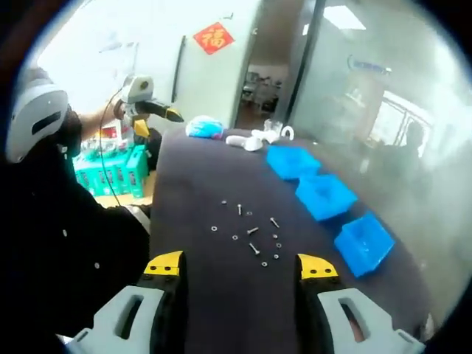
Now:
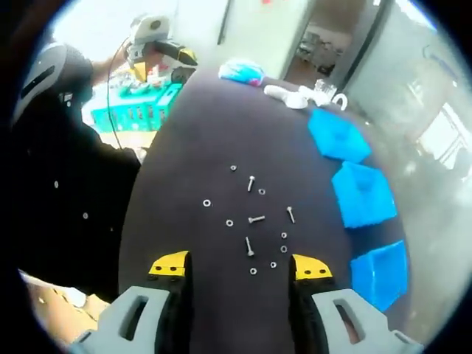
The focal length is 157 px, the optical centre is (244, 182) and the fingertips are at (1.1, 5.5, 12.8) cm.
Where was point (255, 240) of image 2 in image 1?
[256, 244]
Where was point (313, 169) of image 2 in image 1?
[280, 190]
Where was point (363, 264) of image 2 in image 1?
[344, 238]
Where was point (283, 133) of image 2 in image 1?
[250, 171]
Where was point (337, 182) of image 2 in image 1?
[300, 194]
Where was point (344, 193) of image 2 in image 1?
[308, 200]
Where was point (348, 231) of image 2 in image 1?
[321, 222]
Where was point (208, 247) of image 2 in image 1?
[224, 257]
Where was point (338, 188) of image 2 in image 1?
[302, 198]
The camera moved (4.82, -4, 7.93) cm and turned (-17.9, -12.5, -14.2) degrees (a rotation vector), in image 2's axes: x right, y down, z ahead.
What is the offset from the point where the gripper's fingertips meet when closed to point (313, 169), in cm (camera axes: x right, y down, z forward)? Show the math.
In image 1: (280, 190)
Lens distortion: too large to triangulate
Depth ≈ 28.9 cm
Right of the camera ≈ 13.8 cm
Down from the camera ≈ -2.6 cm
Offset = (right, down, depth) - fingertips = (13.8, -2.6, 28.9) - (1.1, 5.5, 12.8) = (12.7, -8.1, 16.1) cm
Would closing now pinch that exact spot? no
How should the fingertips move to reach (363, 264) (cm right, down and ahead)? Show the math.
In image 1: (344, 238)
Lens distortion: too large to triangulate
Depth ≈ 16.9 cm
Right of the camera ≈ 19.1 cm
Down from the camera ≈ 13.2 cm
Offset = (right, down, depth) - fingertips = (19.1, 13.2, 16.9) - (1.1, 5.5, 12.8) = (18.0, 7.7, 4.1) cm
Would closing now pinch that exact spot? no
